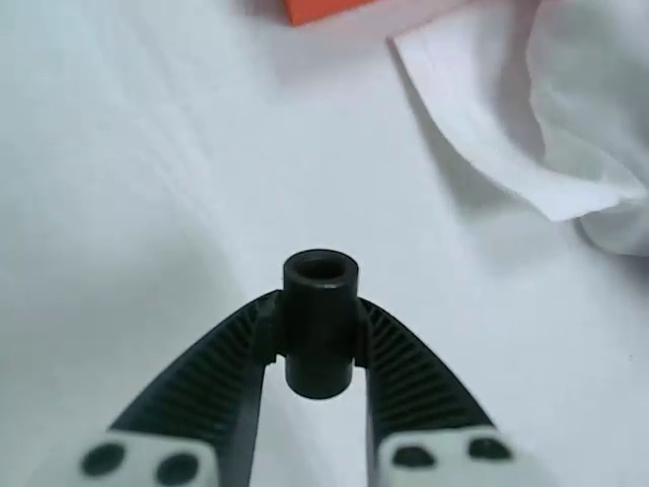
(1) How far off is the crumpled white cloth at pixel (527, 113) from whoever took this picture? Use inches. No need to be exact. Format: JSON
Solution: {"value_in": 8}
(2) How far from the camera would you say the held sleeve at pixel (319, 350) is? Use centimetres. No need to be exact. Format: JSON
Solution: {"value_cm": 13}
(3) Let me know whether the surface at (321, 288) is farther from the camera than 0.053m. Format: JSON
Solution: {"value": true}
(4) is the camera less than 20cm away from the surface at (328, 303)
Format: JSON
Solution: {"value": true}
